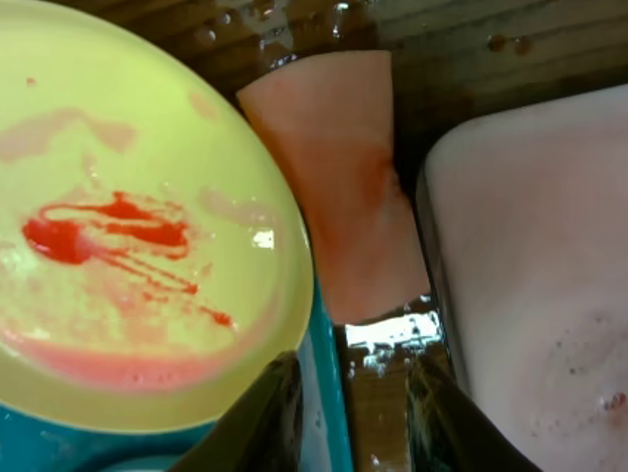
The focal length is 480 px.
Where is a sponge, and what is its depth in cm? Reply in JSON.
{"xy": [335, 177], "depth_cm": 16.5}
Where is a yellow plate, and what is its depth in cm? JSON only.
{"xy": [77, 207], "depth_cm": 18.8}
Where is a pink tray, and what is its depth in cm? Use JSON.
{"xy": [622, 236], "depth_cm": 19.3}
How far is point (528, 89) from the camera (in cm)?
18.2
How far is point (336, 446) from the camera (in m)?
0.243
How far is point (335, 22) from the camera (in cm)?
17.8
